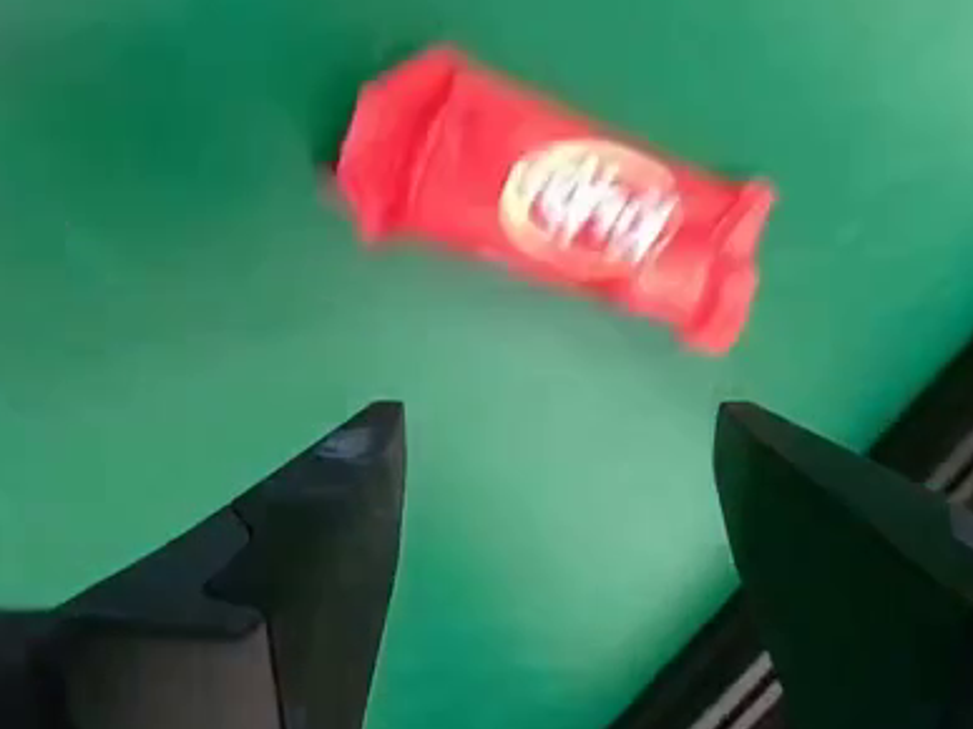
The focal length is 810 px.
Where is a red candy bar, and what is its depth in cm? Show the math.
Pixel: (476, 169)
Opposite edges: (530, 275), (581, 120)
Span in the image = sqrt((581 - 530)**2 + (275 - 120)**2) = 163 px
True span ~ 3.4 cm
Distance from the camera = focal length * true span / span in the image = 810 * 3.4 / 163 = 16.9 cm
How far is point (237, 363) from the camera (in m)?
0.163
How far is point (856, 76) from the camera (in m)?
0.191
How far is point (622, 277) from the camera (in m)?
0.182
